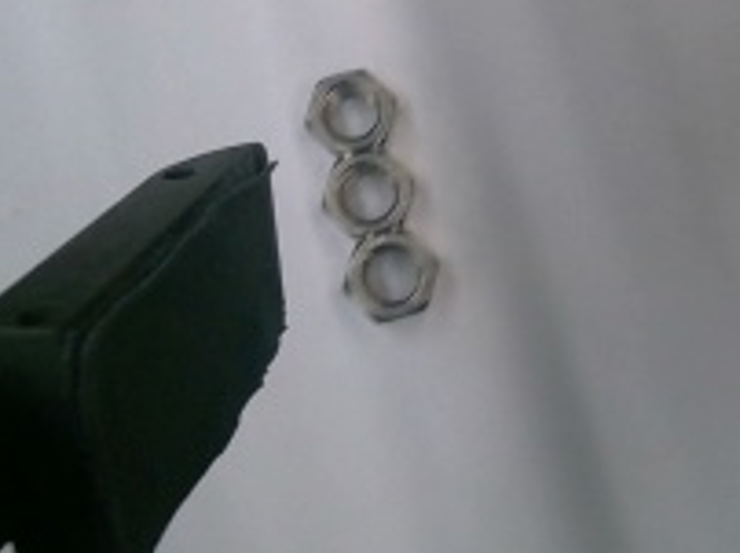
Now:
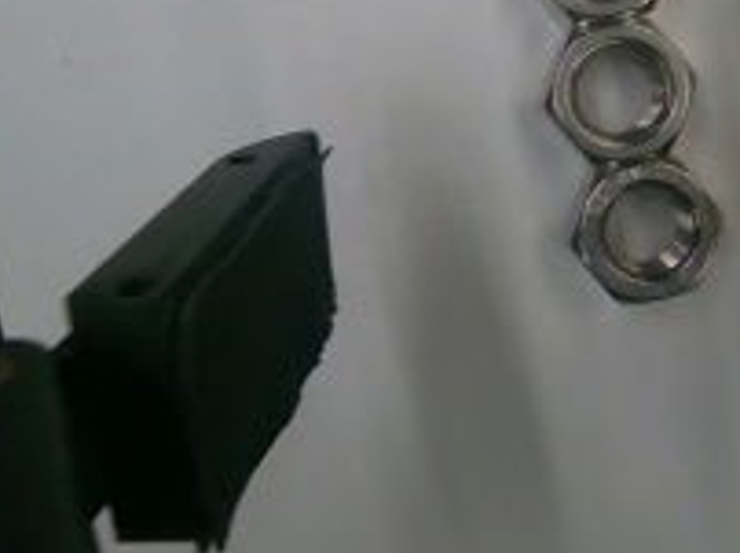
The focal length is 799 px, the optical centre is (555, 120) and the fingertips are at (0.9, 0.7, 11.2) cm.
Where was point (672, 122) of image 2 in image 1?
[400, 209]
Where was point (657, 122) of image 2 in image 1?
[392, 209]
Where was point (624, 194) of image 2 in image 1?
[375, 254]
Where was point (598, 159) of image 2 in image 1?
[359, 234]
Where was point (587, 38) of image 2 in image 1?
[346, 163]
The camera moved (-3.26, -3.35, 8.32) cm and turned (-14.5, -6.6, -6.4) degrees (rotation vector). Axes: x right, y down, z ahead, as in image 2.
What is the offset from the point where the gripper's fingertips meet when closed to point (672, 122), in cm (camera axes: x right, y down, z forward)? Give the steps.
In image 1: (400, 209)
Lens distortion: small
Corrected for the turn = (400, 209) rotated by (14.5, 6.6, 6.4) degrees = (496, -7)
Parallax in x = 496 − 672 = -176 px
Pixels from centre = 496 − 555 = -59 px
Depth = (focal length × move right − pixels from centre × move ahead) / parallax = (799 × (-3.26) − (-59) × 8.32) / (-176) = (-2604.74 − (-490.88)) / (-176) = -2113.86 / (-176) = 12.0 cm
Right of the camera = (x − centre x) × depth / focal length = (672 − 555) × 12.0 / 799 = 1.8 cm
Down from the camera = (y − centre y) × depth / focal length = (122 − 120) × 12.0 / 799 = 0.0 cm
From the fingertips = (right, down, depth) − fingertips = (1.8, 0.0, 12.0) − (0.9, 0.7, 11.2) = (0.9, -0.7, 0.8) cm
Between the fingers? maybe
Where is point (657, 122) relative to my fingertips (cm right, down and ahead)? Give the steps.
In image 1: (392, 209)
Lens distortion: small
Corrected for the turn = (392, 209) rotated by (14.5, 6.6, 6.4) degrees = (488, -7)
Parallax in x = 488 − 657 = -169 px
Pixels from centre = 488 − 555 = -67 px
Depth = (focal length × move right − pixels from centre × move ahead) / parallax = (799 × (-3.26) − (-67) × 8.32) / (-169) = (-2604.74 − (-557.44)) / (-169) = -2047.3 / (-169) = 12.1 cm
Right of the camera = (x − centre x) × depth / focal length = (657 − 555) × 12.1 / 799 = 1.5 cm
Down from the camera = (y − centre y) × depth / focal length = (122 − 120) × 12.1 / 799 = 0.0 cm
From the fingertips = (right, down, depth) − fingertips = (1.5, 0.0, 12.1) − (0.9, 0.7, 11.2) = (0.6, -0.7, 0.9) cm
Between the fingers? maybe
